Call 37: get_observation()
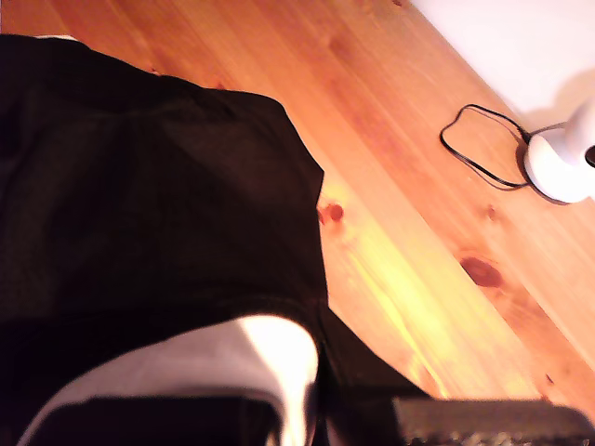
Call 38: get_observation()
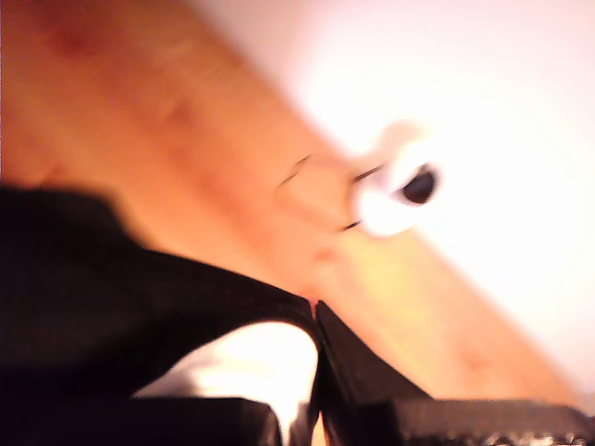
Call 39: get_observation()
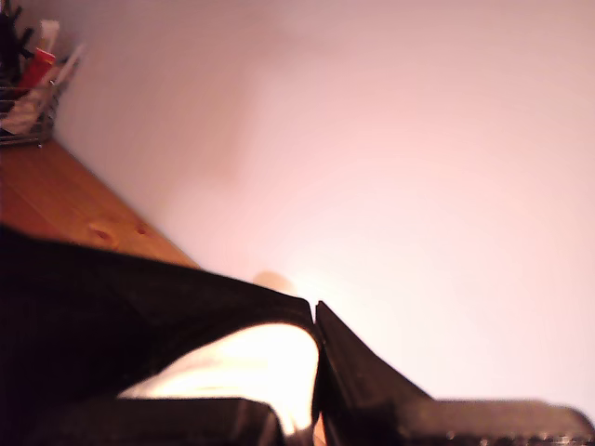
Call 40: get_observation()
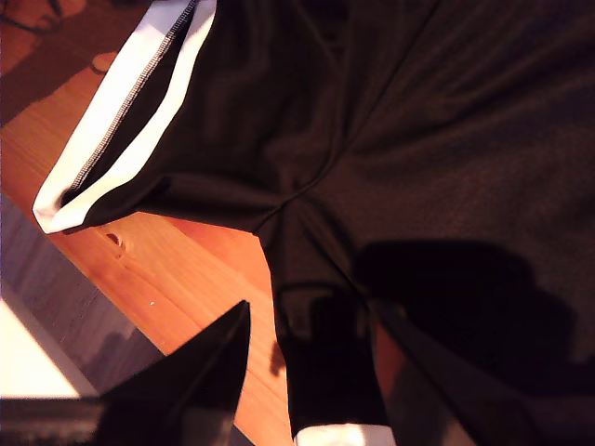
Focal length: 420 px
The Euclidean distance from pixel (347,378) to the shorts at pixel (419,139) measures 6.2 in.
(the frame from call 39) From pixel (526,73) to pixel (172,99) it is 20.2 in.
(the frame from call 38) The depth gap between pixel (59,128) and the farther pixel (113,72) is 3.0 in.
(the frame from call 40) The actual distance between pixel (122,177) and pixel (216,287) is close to 4.9 in.
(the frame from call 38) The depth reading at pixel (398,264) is 20.8 in.
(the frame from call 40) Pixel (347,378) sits 9.8 in from the camera.
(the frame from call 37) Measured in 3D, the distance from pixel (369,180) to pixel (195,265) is 7.5 in.
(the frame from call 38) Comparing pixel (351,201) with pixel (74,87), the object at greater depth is pixel (351,201).
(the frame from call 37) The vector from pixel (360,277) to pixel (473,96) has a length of 12.2 in.
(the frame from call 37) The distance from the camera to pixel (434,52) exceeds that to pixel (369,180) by 5.7 in.
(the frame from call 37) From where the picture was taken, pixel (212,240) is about 10.4 in away.
